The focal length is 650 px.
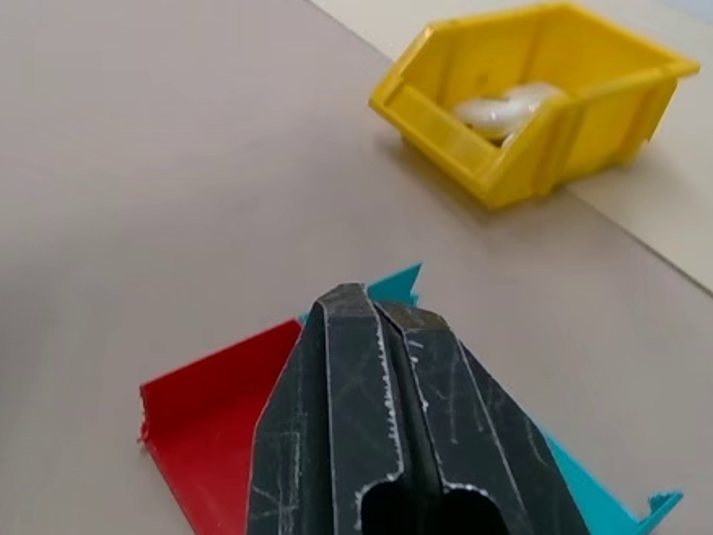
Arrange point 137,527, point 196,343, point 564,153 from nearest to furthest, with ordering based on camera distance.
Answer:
1. point 137,527
2. point 196,343
3. point 564,153

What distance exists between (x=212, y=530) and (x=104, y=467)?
54 mm

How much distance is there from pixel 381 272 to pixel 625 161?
0.718 feet

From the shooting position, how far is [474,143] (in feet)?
1.268

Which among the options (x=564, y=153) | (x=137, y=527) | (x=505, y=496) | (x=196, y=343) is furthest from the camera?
(x=564, y=153)

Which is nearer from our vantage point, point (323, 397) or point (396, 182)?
point (323, 397)

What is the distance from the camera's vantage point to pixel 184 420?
10.20 inches

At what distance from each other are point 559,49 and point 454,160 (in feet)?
0.576

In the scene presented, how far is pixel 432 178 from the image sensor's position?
0.427m

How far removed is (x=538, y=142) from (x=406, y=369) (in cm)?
33.3

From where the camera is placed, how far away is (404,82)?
1.405 feet

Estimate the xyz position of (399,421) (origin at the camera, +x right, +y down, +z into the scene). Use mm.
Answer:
(4, 15, 63)

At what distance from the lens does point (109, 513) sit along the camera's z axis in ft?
0.770

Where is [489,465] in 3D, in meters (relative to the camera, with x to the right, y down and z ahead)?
(0.012, 0.019, 0.061)

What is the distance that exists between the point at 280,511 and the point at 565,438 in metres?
0.251

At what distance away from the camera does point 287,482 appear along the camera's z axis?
6.0 centimetres

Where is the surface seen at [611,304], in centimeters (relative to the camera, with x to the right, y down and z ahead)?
(13.8, 2.0, 35.5)

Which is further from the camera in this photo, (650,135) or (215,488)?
(650,135)

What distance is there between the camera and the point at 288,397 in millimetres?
68

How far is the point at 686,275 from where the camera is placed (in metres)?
0.382

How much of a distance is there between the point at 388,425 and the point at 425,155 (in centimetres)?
39.8

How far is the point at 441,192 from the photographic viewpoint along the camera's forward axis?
0.416m

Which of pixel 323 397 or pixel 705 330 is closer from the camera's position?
pixel 323 397
